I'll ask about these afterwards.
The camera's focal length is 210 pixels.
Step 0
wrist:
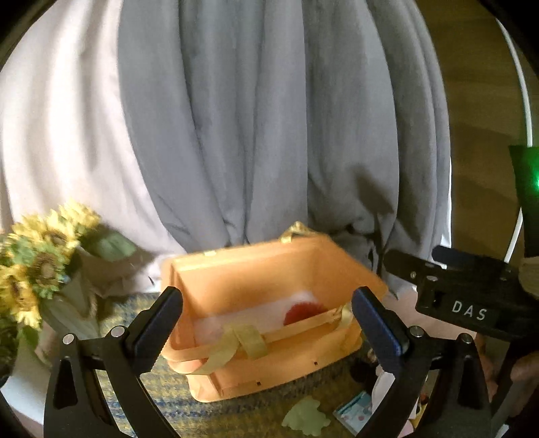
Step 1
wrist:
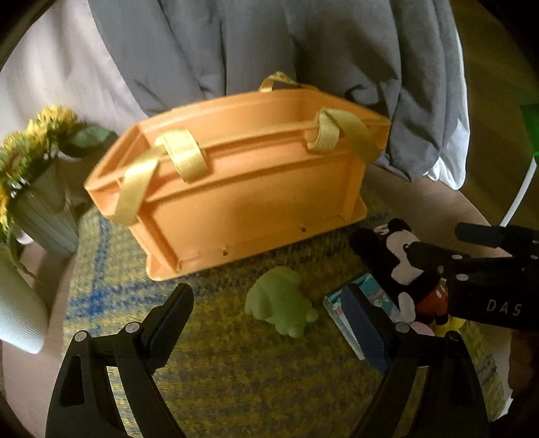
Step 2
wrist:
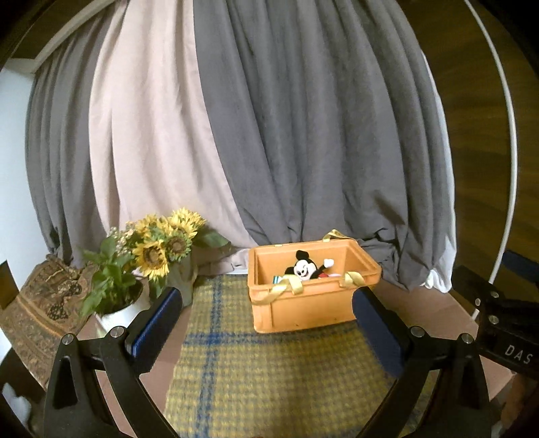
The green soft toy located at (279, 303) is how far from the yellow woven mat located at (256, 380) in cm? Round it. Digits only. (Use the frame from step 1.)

8

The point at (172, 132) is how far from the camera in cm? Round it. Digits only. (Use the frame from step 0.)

28

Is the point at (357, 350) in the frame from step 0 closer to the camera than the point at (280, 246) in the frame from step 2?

yes

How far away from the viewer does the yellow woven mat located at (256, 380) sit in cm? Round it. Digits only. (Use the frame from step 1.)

14

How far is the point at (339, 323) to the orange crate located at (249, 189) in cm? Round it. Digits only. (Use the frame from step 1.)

14

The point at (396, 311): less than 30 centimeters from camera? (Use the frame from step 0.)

no

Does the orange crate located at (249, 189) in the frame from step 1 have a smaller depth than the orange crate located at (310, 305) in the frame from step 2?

yes

